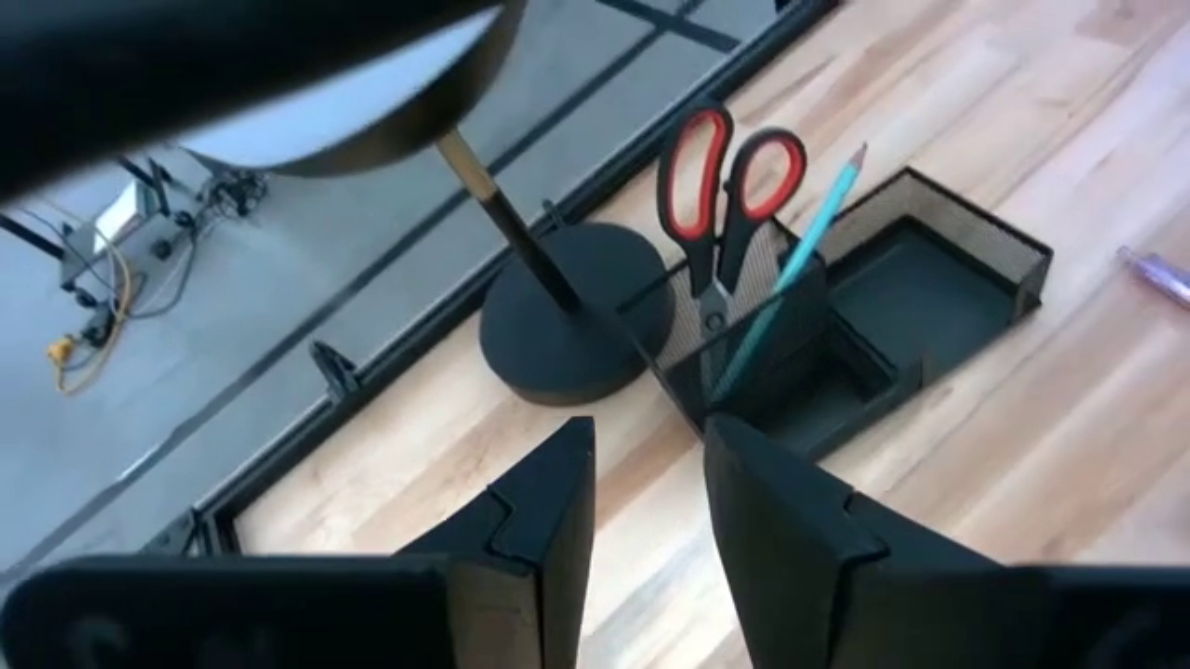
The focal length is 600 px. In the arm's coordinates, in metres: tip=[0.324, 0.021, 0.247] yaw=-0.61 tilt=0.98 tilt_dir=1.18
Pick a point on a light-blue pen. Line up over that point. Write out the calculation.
Light-blue pen: at (791, 270)
Going straight down, the gripper lands at: (780, 642)
Gap right in the picture ~ 0.041 m
Gap up in the picture ~ 0.164 m
Picture right, in the arm's axes = (cos(yaw), sin(yaw)) = (cos(-0.61), sin(-0.61)) = (0.820, -0.573)
Picture up, in the arm's axes = (-sin(yaw), cos(yaw)) = (0.573, 0.820)
Move = gap right * picture right + gap up * picture up = 0.041 * (0.820, -0.573) + 0.164 * (0.573, 0.820) = (0.128, 0.111) m
Target = tip + move = (0.324, 0.021) + (0.128, 0.111) = (0.452, 0.132) m
Distance to move = sqrt(0.128**2 + 0.111**2) = 0.169 m
Lined up already (within 0.02 m)? 0.169 >= 0.02, so no
